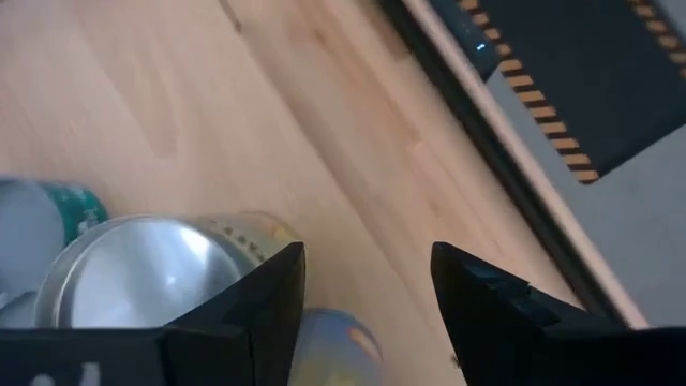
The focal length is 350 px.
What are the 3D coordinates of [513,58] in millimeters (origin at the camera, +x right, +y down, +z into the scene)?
(547, -435, 1090)

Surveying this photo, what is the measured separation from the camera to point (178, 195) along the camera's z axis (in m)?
0.207

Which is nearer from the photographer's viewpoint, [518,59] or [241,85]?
[241,85]

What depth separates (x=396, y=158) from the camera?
341mm

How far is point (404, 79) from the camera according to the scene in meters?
0.343

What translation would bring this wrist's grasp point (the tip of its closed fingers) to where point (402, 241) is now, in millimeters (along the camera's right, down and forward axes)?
(49, 26, 229)

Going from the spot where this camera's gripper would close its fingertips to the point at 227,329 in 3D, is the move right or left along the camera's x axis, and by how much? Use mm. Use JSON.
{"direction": "left", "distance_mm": 29}

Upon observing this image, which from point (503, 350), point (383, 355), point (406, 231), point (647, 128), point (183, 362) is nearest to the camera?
point (183, 362)

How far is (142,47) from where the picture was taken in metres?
0.212

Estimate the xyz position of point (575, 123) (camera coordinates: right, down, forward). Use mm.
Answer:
(726, -224, 1068)

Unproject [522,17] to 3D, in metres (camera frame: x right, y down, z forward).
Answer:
(0.578, -0.567, 1.094)

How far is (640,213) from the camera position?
3.549 ft

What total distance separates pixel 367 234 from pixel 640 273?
1.294 m

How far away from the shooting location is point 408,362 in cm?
19.5

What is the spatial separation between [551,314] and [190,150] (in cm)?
20.0

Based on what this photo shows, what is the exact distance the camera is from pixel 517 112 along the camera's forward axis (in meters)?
1.078

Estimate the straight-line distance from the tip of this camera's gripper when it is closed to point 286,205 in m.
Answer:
0.103

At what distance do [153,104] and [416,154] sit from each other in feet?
0.749

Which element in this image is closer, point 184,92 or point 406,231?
point 184,92

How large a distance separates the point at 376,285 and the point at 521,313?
13.8cm

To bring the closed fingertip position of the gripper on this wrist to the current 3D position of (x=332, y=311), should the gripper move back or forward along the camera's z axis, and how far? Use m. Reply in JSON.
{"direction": "forward", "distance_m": 0.086}

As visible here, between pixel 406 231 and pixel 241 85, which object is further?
pixel 406 231

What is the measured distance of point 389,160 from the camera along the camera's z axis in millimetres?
342

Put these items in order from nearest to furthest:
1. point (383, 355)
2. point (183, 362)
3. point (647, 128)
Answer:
1. point (183, 362)
2. point (383, 355)
3. point (647, 128)

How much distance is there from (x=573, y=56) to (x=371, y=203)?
1.106 metres

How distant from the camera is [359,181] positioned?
34.4cm

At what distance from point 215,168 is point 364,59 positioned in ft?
0.688
